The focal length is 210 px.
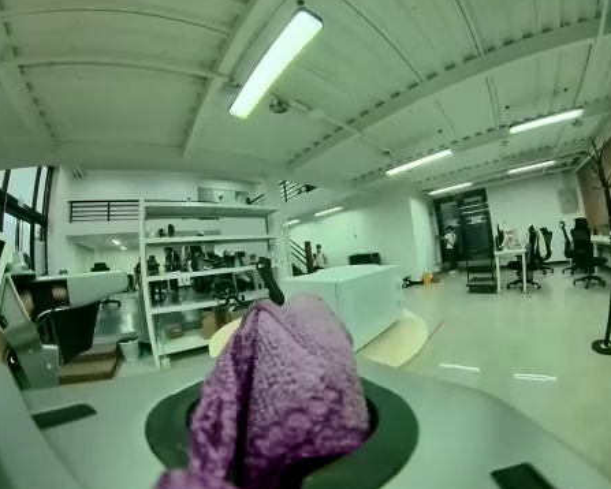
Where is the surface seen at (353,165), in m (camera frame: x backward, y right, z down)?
(-4.367, 1.066, -1.722)

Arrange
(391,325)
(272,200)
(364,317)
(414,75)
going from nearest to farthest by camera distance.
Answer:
(364,317) → (391,325) → (414,75) → (272,200)

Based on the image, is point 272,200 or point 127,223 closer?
point 272,200

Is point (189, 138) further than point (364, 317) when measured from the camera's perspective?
Yes

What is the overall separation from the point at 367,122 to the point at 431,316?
9.873 ft

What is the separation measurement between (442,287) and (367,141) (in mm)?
3721

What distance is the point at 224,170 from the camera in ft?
10.35

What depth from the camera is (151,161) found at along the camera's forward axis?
246.2 cm

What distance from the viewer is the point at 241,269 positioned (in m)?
2.72

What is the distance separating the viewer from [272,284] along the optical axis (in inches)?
92.66

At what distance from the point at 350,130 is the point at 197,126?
1.91 m

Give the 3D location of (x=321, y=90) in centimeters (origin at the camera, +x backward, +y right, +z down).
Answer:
(-207.0, 21.8, -176.6)

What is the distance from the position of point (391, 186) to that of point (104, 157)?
6089mm

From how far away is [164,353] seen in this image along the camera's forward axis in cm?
184.3

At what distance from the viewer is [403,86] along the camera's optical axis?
201.6 centimetres

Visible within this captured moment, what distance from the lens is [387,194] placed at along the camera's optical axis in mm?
5418

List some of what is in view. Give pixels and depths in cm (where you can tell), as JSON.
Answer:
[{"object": "purple cloth", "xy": [278, 415]}, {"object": "white microwave", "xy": [351, 297], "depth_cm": 62.3}]

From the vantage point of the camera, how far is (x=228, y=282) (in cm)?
266.7
